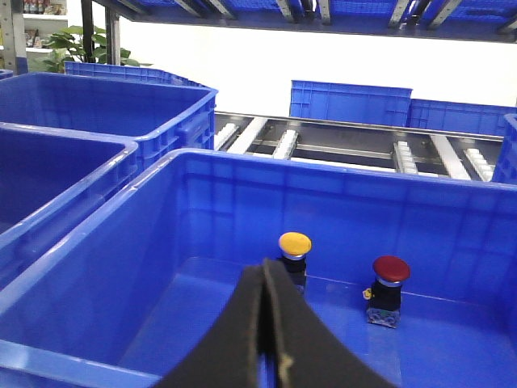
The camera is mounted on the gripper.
<question>With the gripper opened to 2 inches, will the yellow button seen at (293,242) fit between the fingers?
1: No 2: Yes</question>
<answer>2</answer>
<question>How wide does the red button seen at (392,268) measure?
1: 0.3 inches 2: 1.5 inches 3: 0.7 inches 4: 0.2 inches</question>
<answer>2</answer>
<question>Which one is more distant from the lens: the blue box seen at (315,100) or the yellow button seen at (293,242)?
1: the blue box 2: the yellow button</question>
<answer>1</answer>
<question>How far into the scene is the red button seen at (392,268), counting from the camera?
1: 10.2 inches 2: 16.1 inches</question>
<answer>2</answer>
